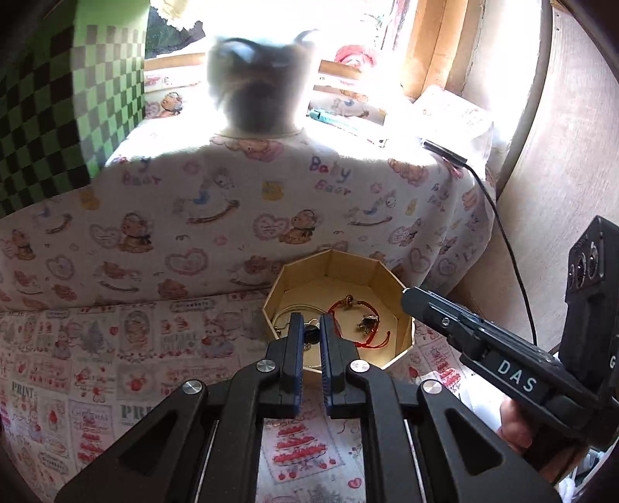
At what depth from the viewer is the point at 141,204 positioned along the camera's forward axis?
126 millimetres

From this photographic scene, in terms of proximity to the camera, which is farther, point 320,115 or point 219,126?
point 320,115

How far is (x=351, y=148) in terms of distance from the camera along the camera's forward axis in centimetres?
15.8

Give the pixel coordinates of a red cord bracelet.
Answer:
(349,304)

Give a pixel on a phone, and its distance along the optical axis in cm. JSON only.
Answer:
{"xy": [444, 153], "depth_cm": 18.5}

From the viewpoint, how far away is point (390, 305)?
0.724ft

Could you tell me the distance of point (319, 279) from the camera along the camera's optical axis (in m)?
0.247

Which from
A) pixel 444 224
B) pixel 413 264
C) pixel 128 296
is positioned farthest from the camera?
pixel 413 264

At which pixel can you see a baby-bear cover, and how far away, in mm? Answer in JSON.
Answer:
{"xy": [270, 209], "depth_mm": 170}

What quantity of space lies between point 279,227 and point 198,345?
12.1 cm

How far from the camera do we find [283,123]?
0.469 ft

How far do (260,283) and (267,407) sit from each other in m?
0.166

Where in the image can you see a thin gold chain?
[284, 311]

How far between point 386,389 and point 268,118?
6.28 inches

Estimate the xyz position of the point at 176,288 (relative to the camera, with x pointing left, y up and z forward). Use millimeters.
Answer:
(121, -28, 193)

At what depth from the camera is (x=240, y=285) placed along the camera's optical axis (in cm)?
21.8

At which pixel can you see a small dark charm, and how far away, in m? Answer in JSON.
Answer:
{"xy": [368, 323], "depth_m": 0.200}

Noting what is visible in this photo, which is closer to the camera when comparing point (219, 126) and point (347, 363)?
point (347, 363)

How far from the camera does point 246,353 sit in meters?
0.183

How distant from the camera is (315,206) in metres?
0.179

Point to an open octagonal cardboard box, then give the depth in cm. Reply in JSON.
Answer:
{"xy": [402, 325], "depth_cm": 19.4}

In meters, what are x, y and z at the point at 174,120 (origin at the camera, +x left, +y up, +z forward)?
(0.111, 0.114, 0.150)

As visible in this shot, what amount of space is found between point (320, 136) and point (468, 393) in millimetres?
292
